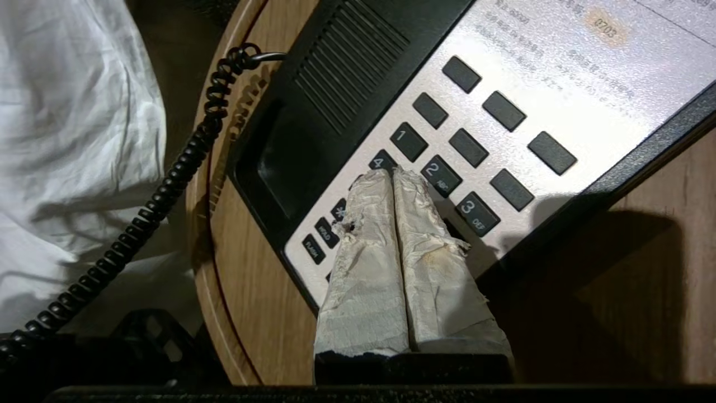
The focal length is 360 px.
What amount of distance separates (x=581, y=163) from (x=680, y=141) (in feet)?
0.08

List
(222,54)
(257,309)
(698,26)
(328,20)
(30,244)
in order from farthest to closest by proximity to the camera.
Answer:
(30,244) → (222,54) → (257,309) → (328,20) → (698,26)

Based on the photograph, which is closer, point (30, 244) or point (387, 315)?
point (387, 315)

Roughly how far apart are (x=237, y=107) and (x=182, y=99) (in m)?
0.19

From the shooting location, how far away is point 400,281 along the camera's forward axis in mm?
82

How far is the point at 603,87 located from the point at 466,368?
0.10 m

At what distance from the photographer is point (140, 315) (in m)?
0.46

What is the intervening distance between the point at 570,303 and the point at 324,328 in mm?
135

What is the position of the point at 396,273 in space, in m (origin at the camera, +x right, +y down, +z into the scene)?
(0.009, 0.016, 0.083)

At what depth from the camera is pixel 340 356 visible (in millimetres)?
68

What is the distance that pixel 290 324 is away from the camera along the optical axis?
0.761 ft

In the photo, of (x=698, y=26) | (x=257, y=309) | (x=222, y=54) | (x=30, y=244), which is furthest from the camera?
(x=30, y=244)

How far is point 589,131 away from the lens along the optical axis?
4.51 inches

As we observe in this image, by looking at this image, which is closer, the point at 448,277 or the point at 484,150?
the point at 448,277

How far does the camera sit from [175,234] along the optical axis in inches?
18.18

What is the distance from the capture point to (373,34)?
162 mm

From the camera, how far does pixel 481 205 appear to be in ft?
0.44

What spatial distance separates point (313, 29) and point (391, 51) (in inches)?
2.00

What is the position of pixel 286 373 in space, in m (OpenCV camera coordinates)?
(-0.047, 0.110, 0.233)

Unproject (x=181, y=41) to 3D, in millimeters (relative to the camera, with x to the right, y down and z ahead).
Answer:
(-196, -178, 397)

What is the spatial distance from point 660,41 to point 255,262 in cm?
23.7

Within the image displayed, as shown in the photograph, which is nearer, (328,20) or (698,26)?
(698,26)

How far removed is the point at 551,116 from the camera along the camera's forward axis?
0.395ft
